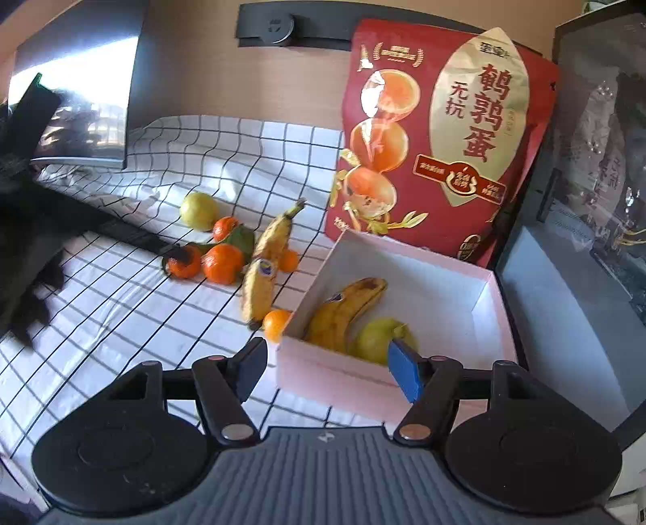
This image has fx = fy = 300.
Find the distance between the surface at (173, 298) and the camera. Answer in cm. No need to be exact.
About 31 cm from the camera.

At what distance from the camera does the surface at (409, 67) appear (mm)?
About 295 mm from the camera.

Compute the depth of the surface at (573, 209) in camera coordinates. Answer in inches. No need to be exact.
11 in or so.

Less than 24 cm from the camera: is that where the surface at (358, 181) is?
no

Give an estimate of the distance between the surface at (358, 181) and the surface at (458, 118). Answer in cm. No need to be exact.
~16 cm

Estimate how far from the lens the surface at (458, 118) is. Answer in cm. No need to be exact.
29 cm, roughly.

